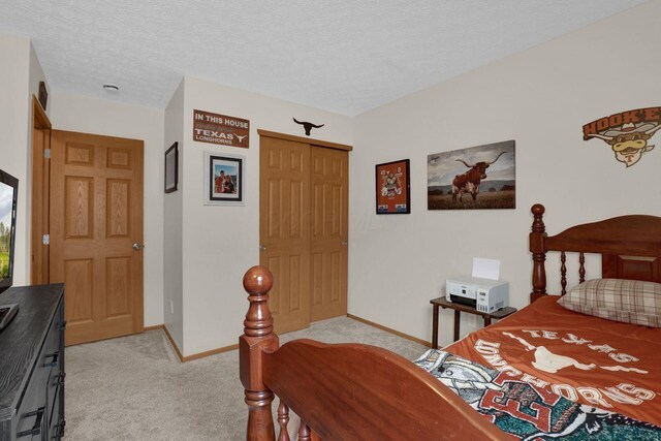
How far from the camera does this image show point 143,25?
84.7 inches

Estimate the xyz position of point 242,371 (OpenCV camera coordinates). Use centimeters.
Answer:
(-25, 42, 91)

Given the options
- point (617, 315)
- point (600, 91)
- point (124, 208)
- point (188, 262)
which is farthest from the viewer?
point (124, 208)

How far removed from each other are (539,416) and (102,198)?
3906mm

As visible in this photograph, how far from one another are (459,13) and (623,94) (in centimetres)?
115

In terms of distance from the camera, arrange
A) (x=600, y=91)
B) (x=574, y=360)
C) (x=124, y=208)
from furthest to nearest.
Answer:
(x=124, y=208) > (x=600, y=91) > (x=574, y=360)

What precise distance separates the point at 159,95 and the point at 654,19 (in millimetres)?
3886

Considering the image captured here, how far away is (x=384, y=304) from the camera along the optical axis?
3.65 m

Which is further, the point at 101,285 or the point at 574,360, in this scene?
the point at 101,285

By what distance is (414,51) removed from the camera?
2.51 m

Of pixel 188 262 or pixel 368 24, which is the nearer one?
pixel 368 24

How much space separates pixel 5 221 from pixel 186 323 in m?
1.86

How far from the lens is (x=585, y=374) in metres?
1.18

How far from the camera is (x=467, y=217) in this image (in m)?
2.89

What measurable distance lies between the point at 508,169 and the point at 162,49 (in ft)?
9.24

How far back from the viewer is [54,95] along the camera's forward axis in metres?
3.17

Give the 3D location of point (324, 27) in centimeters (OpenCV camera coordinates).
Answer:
(-4, -130, 220)

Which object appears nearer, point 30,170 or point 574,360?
point 574,360

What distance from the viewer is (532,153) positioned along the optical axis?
8.11ft

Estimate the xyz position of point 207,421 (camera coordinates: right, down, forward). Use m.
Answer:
(-0.76, 1.24, 2.02)

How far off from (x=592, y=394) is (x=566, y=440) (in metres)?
0.39

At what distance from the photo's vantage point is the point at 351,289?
13.5ft

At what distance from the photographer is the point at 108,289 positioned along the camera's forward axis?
3.42 metres
